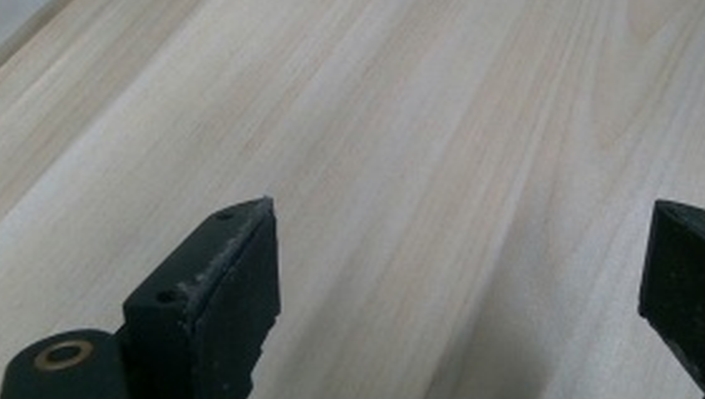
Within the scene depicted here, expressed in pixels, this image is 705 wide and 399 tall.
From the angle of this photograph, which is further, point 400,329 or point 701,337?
point 400,329

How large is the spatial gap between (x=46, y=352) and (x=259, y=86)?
99mm

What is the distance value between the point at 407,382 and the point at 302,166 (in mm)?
60

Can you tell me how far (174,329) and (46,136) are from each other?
0.330 feet

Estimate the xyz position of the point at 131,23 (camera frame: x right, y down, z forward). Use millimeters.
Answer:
(-61, -49, 160)

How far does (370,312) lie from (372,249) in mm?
16

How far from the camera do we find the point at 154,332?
6.8cm

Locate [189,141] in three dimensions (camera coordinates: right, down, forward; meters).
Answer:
(-0.041, -0.015, 0.146)

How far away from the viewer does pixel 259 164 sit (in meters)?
0.144

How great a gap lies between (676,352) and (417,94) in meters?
0.096

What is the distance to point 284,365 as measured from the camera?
0.125 metres

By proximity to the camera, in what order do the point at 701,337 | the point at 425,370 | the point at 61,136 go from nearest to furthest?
the point at 701,337 → the point at 425,370 → the point at 61,136

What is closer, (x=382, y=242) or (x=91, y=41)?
(x=382, y=242)

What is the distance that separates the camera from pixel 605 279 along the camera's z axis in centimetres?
13.4

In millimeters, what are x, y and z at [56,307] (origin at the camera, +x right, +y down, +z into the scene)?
(-66, 24, 129)

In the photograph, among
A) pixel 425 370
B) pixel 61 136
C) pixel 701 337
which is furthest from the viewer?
pixel 61 136

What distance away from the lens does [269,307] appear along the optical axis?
0.094 m

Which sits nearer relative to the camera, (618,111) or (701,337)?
(701,337)

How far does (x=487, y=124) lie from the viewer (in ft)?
0.493

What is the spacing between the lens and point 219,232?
8.5cm

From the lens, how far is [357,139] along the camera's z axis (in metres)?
0.148

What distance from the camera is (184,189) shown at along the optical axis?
0.141 metres

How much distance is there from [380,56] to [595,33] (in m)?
0.069
